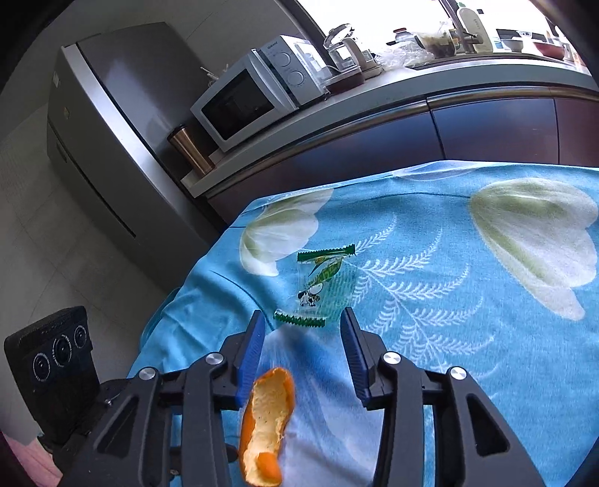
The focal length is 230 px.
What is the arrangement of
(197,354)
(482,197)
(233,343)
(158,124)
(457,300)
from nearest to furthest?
(233,343) < (457,300) < (482,197) < (197,354) < (158,124)

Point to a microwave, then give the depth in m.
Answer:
(254,97), 0.569 m

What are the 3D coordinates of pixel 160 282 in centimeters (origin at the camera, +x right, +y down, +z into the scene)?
(-90.2, 14.5, 128.2)

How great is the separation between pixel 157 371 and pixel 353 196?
0.235m

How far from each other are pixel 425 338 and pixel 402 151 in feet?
1.409

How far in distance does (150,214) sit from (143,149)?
0.261 metres

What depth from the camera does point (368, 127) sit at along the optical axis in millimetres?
402

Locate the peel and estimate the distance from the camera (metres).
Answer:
[267,419], 0.113 metres

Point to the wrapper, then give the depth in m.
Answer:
(322, 284), 0.194 m

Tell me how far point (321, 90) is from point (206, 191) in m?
0.483

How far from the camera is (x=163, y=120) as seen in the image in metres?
0.622

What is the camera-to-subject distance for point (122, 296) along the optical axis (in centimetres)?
115.4

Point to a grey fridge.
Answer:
(112, 132)

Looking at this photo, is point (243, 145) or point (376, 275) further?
point (243, 145)

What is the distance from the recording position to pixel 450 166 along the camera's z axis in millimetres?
181

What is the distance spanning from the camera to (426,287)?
139 mm

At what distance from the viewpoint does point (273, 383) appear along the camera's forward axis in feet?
0.412

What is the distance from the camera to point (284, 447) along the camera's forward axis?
0.362 ft

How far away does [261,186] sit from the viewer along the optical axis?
0.614 m

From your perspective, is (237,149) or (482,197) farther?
(237,149)

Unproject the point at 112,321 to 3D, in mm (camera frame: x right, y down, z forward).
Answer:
(-1198, 396, 1062)
